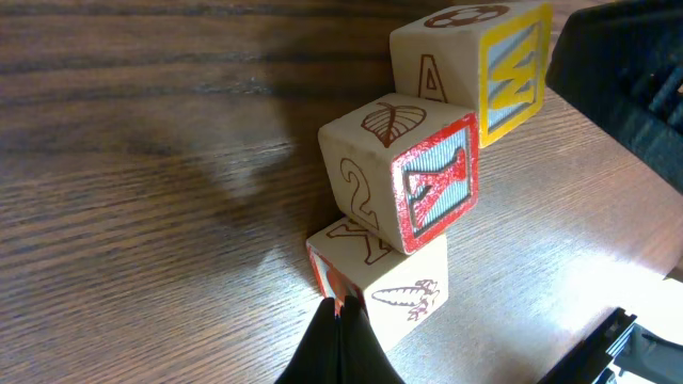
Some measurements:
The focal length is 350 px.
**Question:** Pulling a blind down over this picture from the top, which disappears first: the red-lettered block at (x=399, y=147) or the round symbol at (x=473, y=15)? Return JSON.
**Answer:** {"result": "the round symbol"}

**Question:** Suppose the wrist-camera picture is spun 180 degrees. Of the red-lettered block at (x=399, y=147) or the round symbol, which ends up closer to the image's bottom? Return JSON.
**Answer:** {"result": "the round symbol"}

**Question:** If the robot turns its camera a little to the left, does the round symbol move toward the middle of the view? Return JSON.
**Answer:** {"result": "no"}

